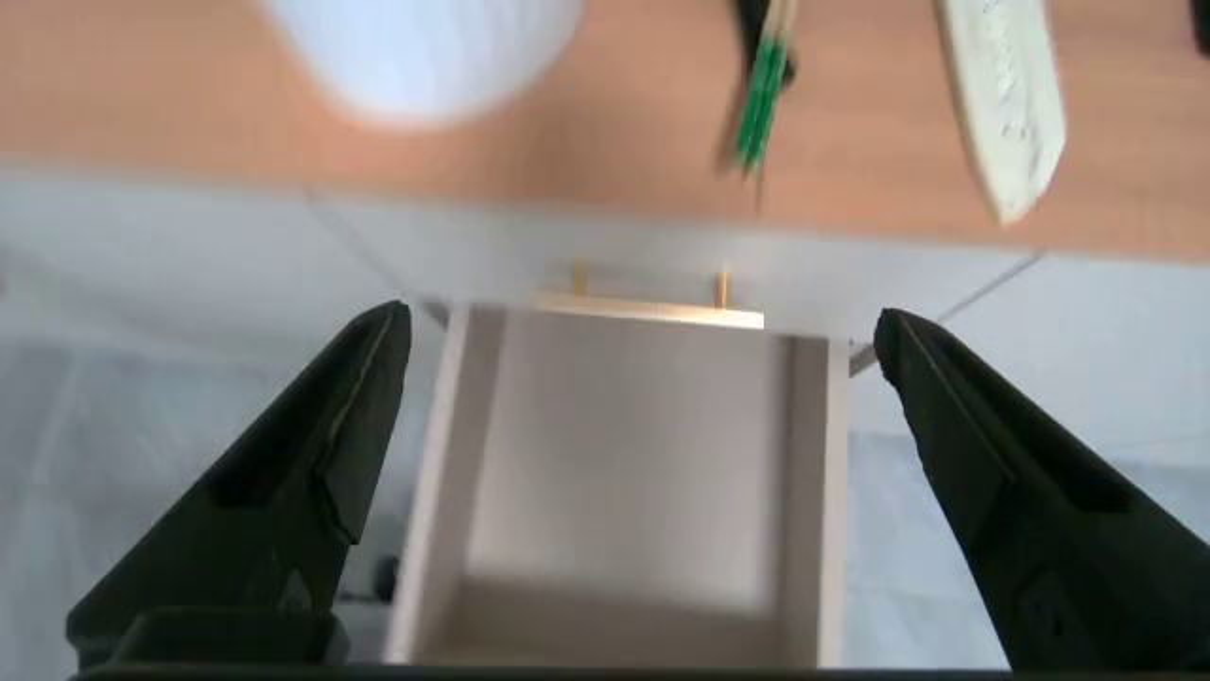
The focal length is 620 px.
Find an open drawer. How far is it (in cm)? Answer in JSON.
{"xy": [624, 494], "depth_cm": 60.3}
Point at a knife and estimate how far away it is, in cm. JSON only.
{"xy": [1001, 95], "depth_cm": 26.1}
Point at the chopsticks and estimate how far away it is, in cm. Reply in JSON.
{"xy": [760, 86], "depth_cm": 26.1}
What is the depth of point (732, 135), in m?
0.272
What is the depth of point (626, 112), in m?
0.277
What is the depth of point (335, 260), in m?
0.382
